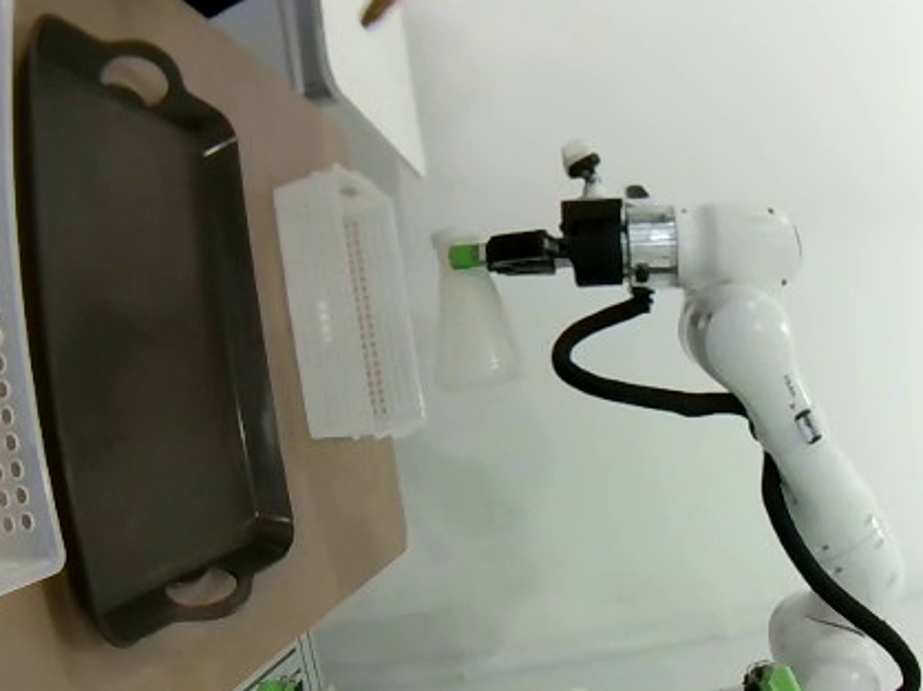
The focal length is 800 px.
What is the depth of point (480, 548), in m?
1.881
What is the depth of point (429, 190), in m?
1.651
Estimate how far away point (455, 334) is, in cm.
78.9
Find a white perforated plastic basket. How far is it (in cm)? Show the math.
Position in the image: (347, 292)
Edges: (328, 170), (369, 436)
Size in pixels = sqrt((369 - 328)**2 + (436 - 170)**2) = 269 px
Actual size ~ 27.6 cm
Depth = focal length * actual size / size in pixels = 800 * 27.6 / 269 = 82.1 cm
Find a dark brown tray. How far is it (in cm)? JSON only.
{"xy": [140, 281], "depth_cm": 52.5}
